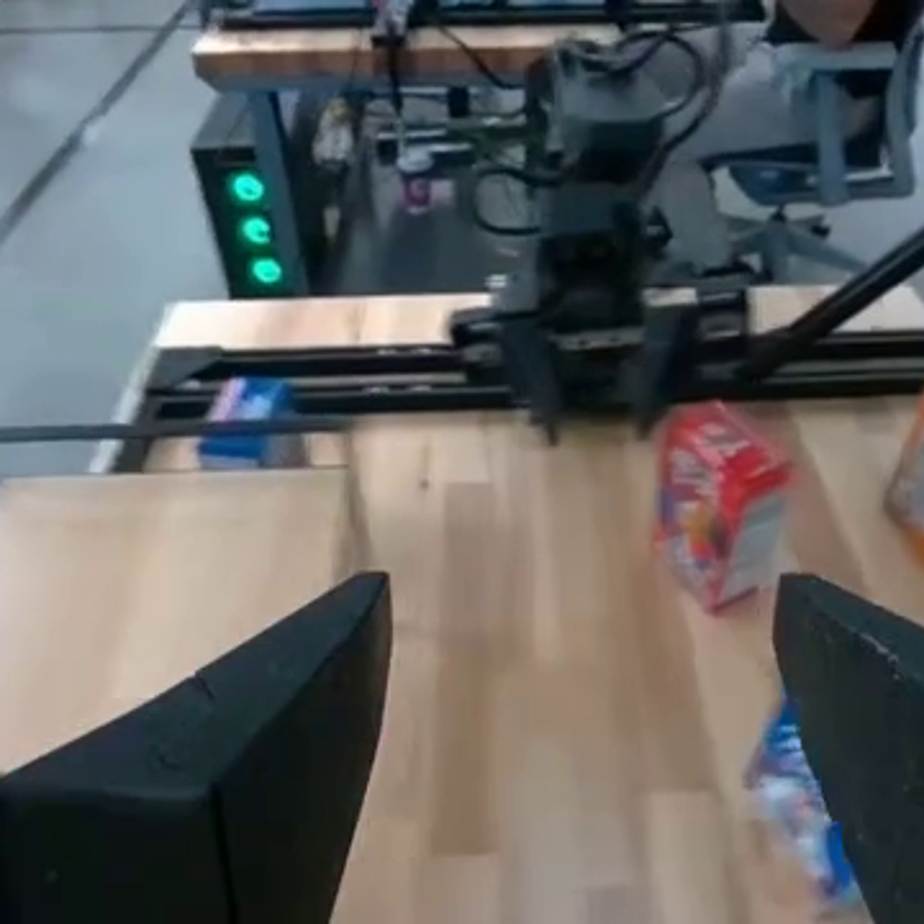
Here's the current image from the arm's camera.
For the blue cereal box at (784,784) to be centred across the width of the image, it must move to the left.
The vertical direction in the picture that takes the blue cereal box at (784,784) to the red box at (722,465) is up.
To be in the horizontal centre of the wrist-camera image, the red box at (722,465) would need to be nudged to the left.
